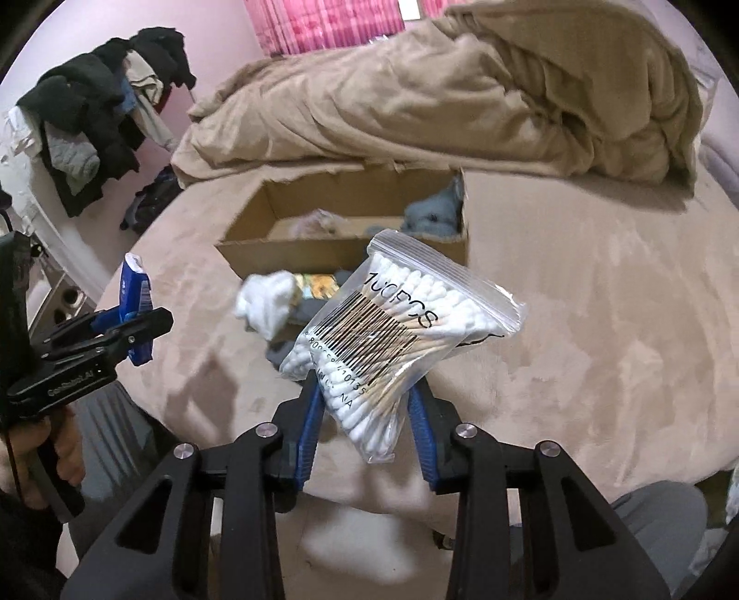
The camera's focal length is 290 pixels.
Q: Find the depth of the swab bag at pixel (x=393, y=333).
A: 10.9 cm
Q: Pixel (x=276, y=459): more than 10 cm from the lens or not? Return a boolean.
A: False
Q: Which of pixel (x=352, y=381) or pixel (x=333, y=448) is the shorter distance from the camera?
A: Pixel (x=352, y=381)
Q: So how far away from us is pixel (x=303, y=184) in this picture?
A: 32.8 cm
